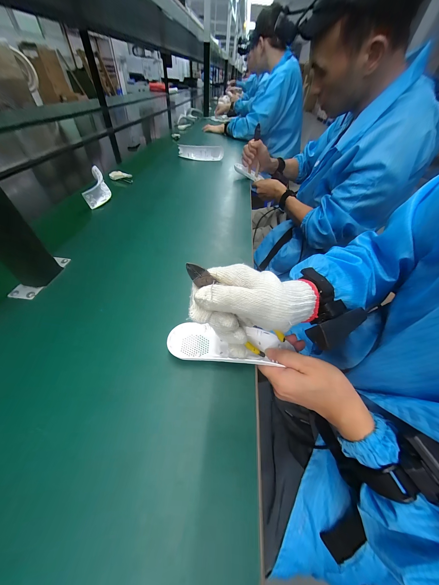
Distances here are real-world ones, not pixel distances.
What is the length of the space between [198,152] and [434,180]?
0.841m

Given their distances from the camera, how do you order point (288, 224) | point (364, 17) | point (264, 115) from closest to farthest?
point (364, 17) → point (288, 224) → point (264, 115)

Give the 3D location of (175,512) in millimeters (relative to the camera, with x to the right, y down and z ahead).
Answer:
(-72, 359, 312)

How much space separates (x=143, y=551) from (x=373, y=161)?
823mm

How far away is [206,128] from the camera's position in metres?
1.260

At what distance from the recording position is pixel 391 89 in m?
0.414

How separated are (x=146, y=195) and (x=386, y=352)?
60.9 centimetres

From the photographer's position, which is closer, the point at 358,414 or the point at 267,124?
the point at 358,414

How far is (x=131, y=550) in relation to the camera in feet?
0.881

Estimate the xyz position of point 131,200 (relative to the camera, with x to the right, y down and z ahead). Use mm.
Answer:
(-244, -256, 531)

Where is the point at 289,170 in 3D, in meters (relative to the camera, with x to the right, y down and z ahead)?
(0.282, -0.488, 0.767)

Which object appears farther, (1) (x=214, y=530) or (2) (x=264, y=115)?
(2) (x=264, y=115)

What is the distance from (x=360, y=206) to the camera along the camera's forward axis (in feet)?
1.595

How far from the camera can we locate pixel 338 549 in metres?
0.273

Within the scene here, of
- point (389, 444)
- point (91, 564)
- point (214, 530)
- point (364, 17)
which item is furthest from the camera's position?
point (364, 17)

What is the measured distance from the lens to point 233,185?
2.225ft

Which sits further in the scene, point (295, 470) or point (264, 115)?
point (264, 115)

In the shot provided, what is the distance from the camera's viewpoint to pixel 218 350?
0.260 metres

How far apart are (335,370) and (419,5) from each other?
72.3cm

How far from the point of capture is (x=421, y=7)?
38.2 centimetres

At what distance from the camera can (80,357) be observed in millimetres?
387

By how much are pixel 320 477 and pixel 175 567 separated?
0.244 m

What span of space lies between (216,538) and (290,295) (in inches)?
15.52
